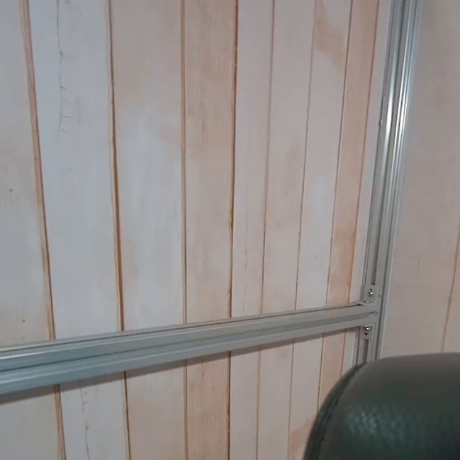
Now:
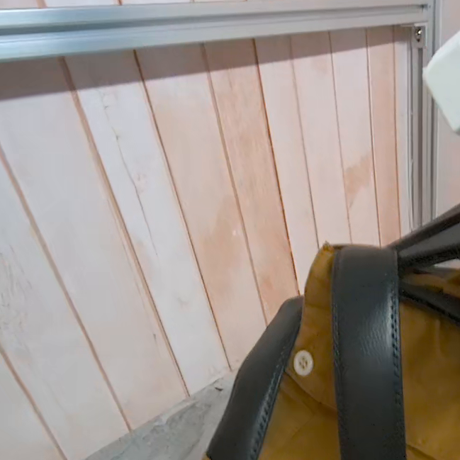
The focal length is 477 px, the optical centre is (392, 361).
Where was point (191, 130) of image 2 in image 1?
[157, 414]
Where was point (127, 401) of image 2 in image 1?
out of view
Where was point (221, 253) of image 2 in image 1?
out of view
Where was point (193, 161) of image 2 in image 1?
[153, 440]
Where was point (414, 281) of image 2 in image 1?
out of view
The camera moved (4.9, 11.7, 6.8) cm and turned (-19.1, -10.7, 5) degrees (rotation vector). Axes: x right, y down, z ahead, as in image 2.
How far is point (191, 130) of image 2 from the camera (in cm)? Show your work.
Match in image 1: (157, 414)
Lens distortion: small, but non-square pixels can throw off triangulation
Estimated depth ≈ 50.5 cm
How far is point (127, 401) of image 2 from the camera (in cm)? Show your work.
Match in image 1: out of view, so can't triangulate
Estimated depth ≈ 54.0 cm
